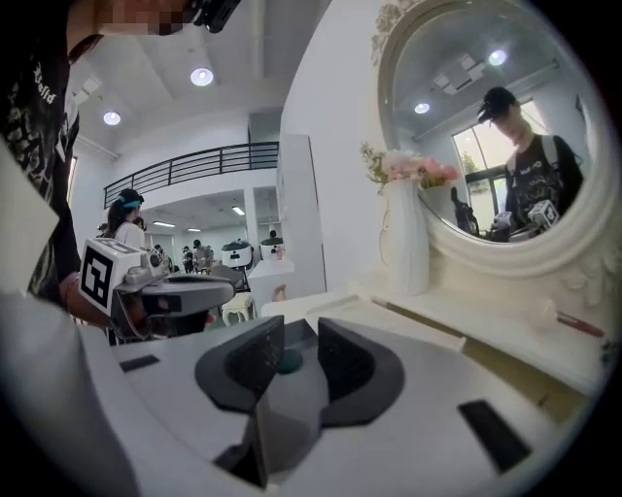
Input: In this picture, how far from the camera is the surface at (x=331, y=158), in cm?
Output: 73.0cm.
Input: Which one's further back, the surface at (x=364, y=220) or the surface at (x=304, y=155)?
Output: The surface at (x=304, y=155).
Input: Looking at this photo, is the surface at (x=173, y=292) or the surface at (x=241, y=122) farther from where the picture was taken?
Output: The surface at (x=241, y=122).
Input: From the camera, how far is the surface at (x=187, y=187), in cm?
Output: 287.2cm.
Input: What depth does the camera see the surface at (x=288, y=215) at, in cm?
Output: 109.2cm.
